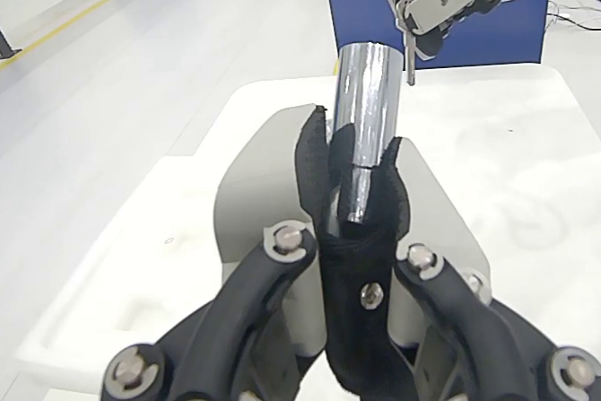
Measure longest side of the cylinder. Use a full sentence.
The longest measurement of the cylinder is around 2.2in.
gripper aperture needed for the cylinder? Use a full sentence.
The span of the cylinder from edge to edge is 0.7in.
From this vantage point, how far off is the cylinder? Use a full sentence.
The range from the camera to the cylinder is 5.2in.
